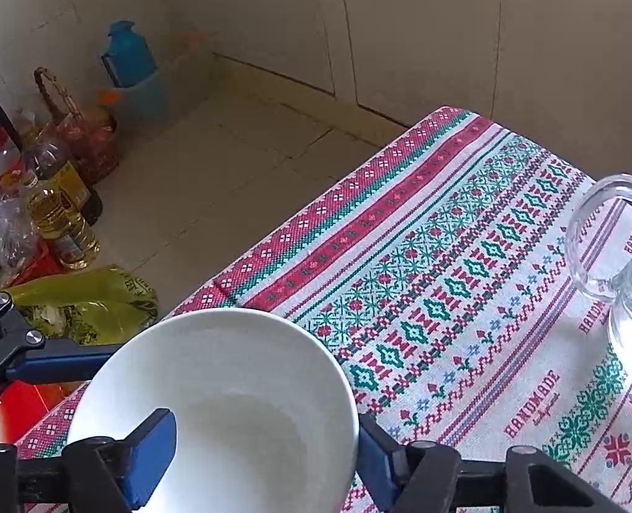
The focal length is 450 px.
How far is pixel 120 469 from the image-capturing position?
0.279ft

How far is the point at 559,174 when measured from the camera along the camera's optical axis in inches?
11.04

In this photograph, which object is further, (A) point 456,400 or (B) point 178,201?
(B) point 178,201

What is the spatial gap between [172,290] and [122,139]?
64.7cm

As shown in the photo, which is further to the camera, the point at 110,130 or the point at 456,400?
the point at 110,130

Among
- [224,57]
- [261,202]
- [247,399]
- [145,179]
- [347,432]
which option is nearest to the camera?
[347,432]

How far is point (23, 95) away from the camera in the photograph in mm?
1206

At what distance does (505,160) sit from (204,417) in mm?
253

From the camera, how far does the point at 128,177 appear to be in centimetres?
127.0

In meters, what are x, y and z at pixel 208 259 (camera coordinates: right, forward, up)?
(-0.246, 1.037, -0.006)

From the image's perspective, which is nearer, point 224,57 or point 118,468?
point 118,468

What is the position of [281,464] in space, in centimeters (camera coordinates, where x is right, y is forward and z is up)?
(-1.1, 14.6, -7.1)

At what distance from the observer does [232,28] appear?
1.303 metres

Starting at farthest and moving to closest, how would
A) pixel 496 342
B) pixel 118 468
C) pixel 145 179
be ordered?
1. pixel 145 179
2. pixel 496 342
3. pixel 118 468

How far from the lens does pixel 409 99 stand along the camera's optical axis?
1011mm

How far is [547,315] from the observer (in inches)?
8.58

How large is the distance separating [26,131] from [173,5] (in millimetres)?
713

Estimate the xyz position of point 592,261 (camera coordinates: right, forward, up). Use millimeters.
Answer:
(164, 236, 3)

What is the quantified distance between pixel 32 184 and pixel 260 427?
39.25 inches

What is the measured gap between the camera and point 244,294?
0.819ft

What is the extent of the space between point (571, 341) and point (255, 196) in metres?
0.997

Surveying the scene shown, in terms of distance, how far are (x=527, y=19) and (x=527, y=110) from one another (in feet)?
0.610

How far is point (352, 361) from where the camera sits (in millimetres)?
214
